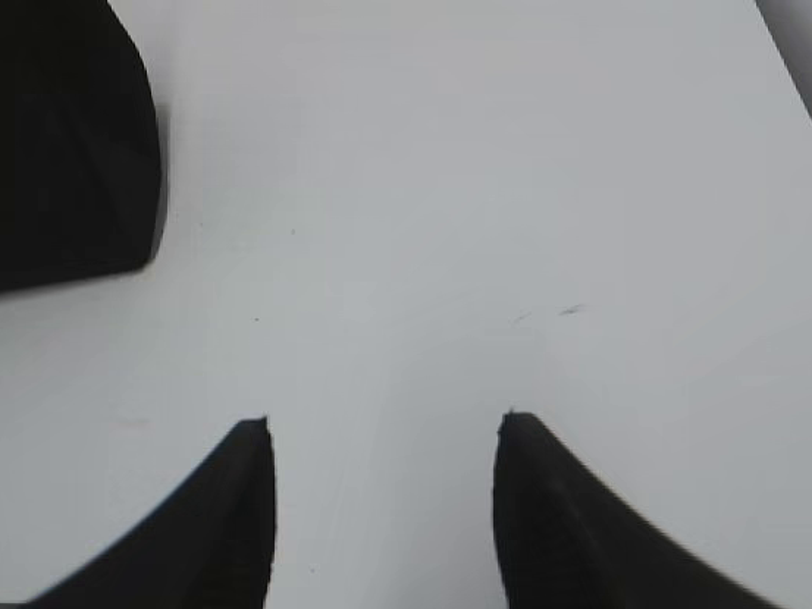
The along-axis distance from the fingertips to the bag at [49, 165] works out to 27.8 centimeters.
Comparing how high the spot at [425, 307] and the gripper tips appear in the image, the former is higher.
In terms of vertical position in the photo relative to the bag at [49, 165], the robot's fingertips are further down.
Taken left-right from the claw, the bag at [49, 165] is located 16.8 centimeters to the left.
